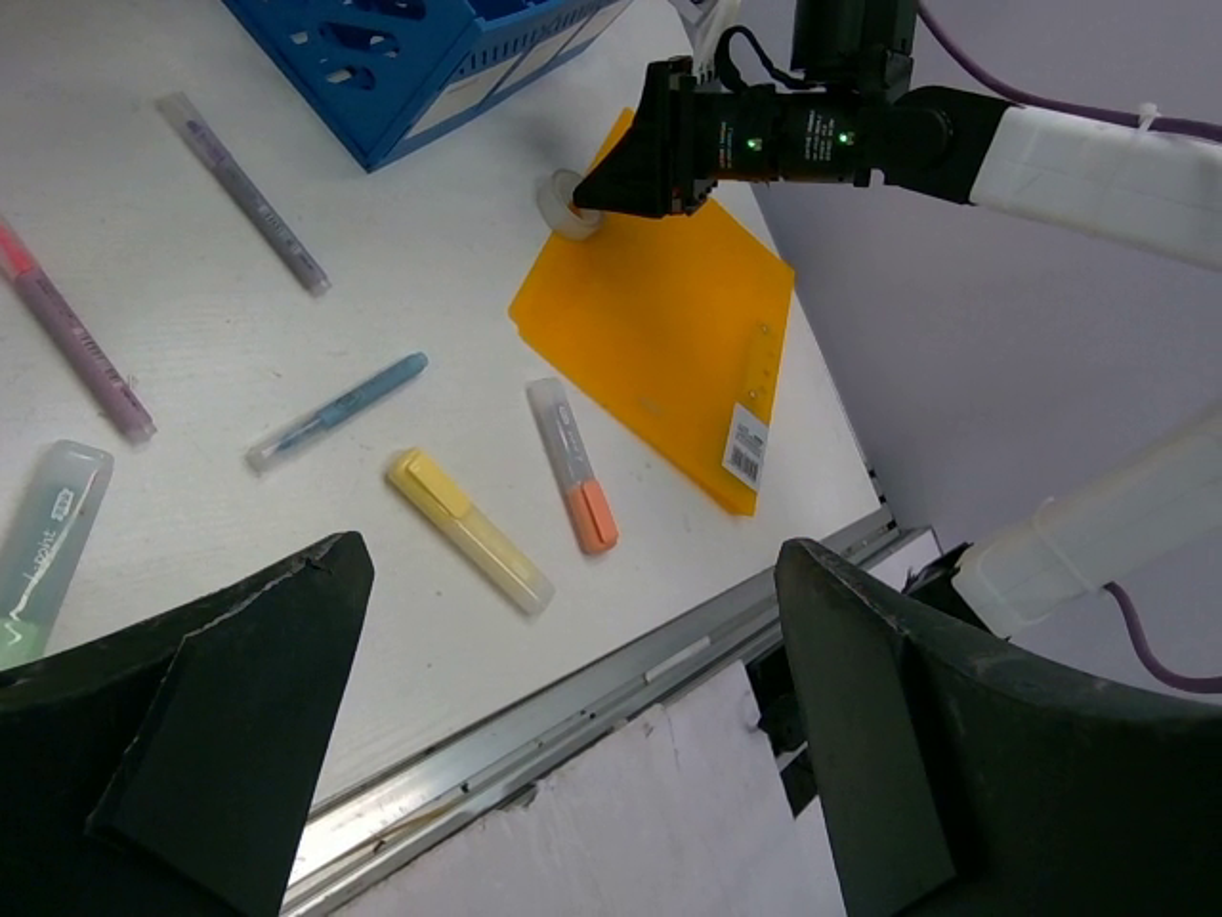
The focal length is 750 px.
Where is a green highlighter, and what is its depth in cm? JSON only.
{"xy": [58, 514], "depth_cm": 29.4}
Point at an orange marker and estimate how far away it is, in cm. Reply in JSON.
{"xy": [587, 505], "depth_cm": 47.8}
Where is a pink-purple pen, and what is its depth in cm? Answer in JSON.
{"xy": [44, 300], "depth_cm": 30.8}
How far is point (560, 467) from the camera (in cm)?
48.4
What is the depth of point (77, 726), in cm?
6.7
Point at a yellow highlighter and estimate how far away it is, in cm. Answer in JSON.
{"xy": [417, 476], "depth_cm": 39.7}
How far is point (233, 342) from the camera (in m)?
0.37
